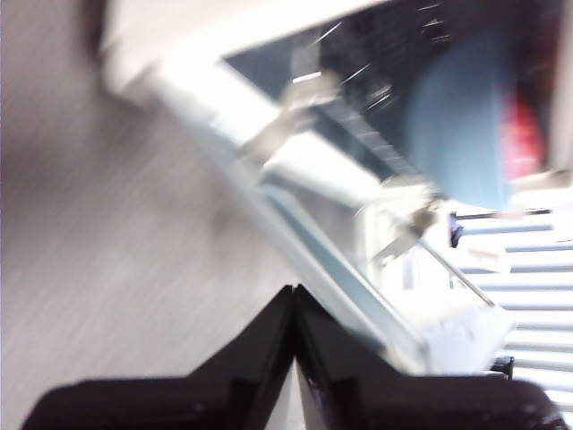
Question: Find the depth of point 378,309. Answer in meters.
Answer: 0.128 meters

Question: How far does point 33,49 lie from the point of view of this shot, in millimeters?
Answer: 167 millimeters

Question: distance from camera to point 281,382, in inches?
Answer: 3.9 inches

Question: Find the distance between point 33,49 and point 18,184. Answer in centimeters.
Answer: 5.6 centimeters

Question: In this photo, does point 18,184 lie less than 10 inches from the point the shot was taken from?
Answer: yep

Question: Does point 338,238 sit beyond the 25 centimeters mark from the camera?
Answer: yep

